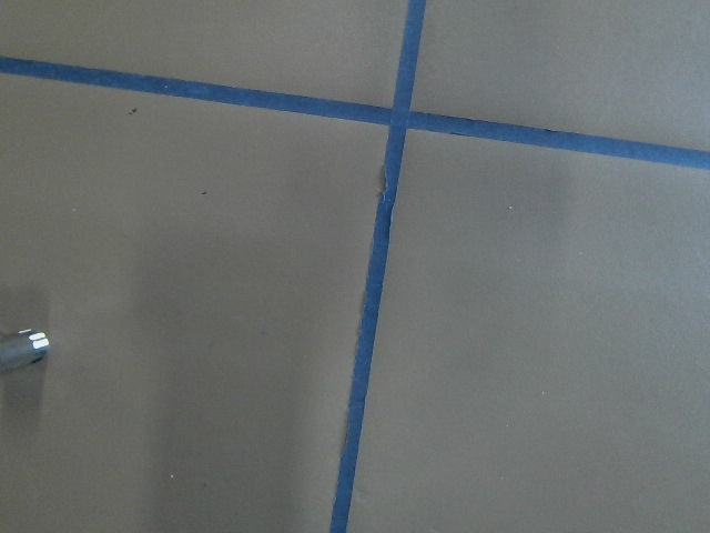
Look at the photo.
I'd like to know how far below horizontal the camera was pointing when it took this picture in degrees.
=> 87
